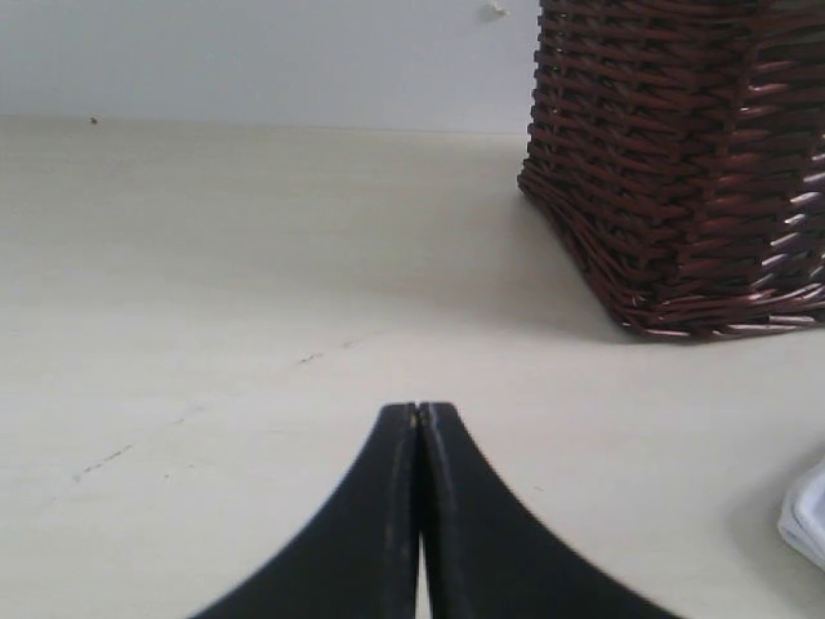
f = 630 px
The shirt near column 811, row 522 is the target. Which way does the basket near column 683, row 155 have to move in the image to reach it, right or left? right
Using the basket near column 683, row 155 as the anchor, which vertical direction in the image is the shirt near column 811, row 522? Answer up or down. down
